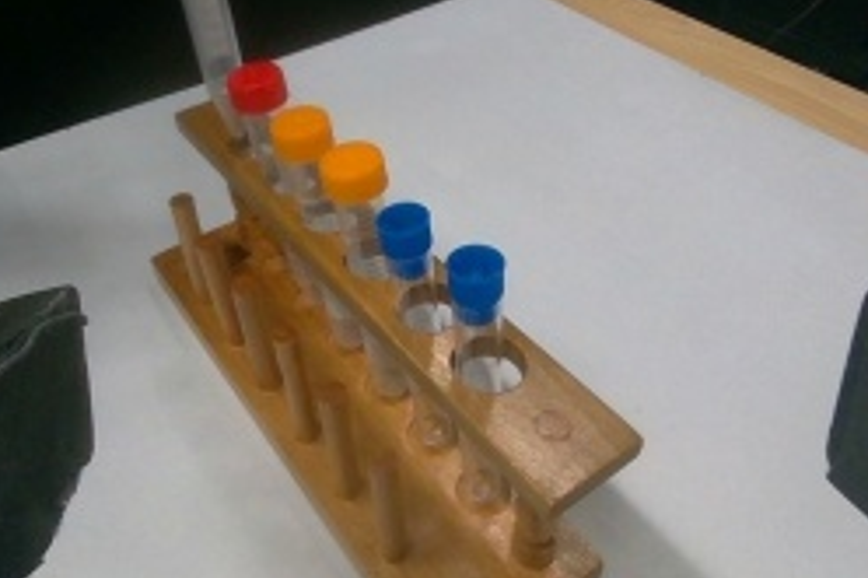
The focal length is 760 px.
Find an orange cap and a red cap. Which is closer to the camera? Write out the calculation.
Orange cap: at (351, 166), depth ≈ 23.7 cm
Red cap: at (253, 82), depth ≈ 26.6 cm
Depths: 23.7 < 26.6
Answer: orange cap
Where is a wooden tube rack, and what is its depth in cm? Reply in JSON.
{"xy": [477, 569], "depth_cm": 25.5}
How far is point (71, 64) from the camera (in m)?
1.18
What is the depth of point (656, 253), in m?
0.39
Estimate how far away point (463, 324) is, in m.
0.22
